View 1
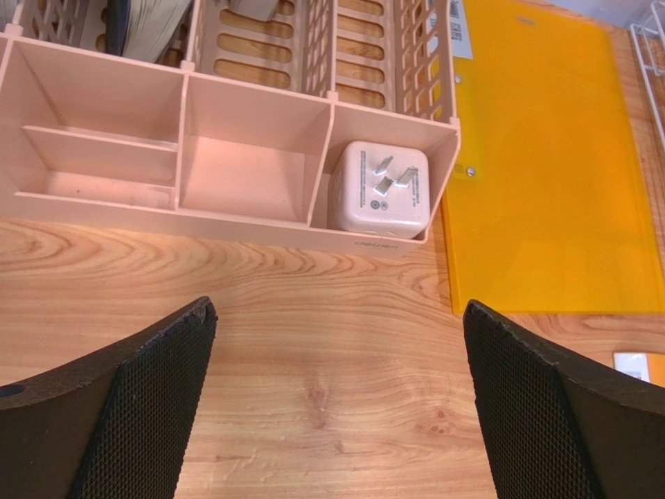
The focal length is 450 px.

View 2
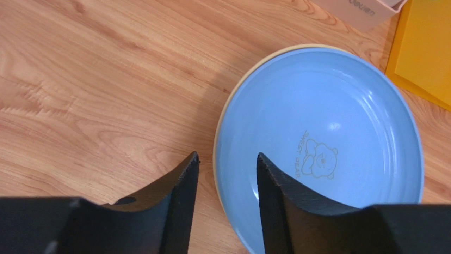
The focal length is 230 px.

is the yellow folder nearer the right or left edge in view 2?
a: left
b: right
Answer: b: right
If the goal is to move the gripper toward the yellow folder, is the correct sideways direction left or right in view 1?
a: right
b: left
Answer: a: right
